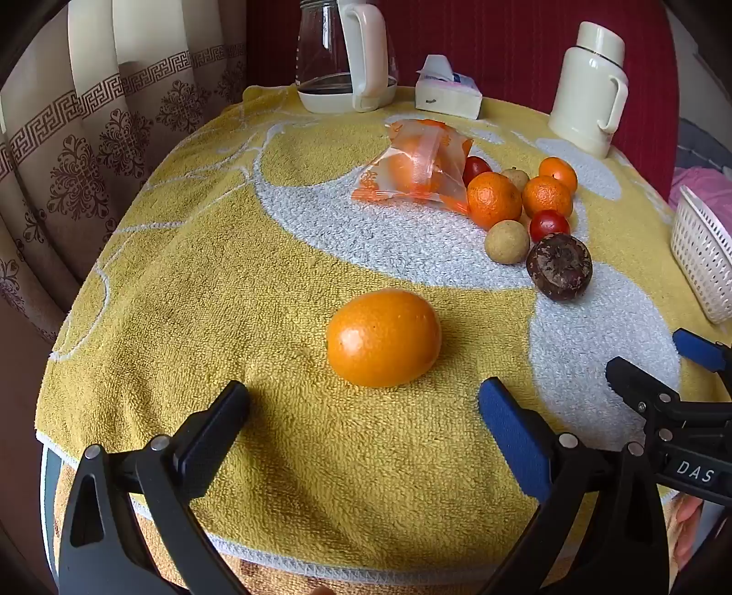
Query: distance from camera to the spot at (480, 401)? Roughly is fine.
Result: 0.10 m
Query: Is the spot at (453, 373) nearer to the camera than the spot at (444, 254), or the other way round?
Result: The spot at (453, 373)
Query: For this image, determine the depth of the spot at (251, 187). Roughly is fine.
Result: 0.20 m
Query: Guess how far the spot at (390, 170) is from the lens. Roughly is fine.
Result: 0.17 m
Query: Is the spot at (174, 216) more distant from the camera than 0.09 m?
Result: Yes
Query: I need to know if the spot at (364, 225) is closer than 0.22 m to the camera.
Result: Yes
Query: Say how far the spot at (390, 170) is from the spot at (364, 225). Roughly is fine.
Result: 0.04 m
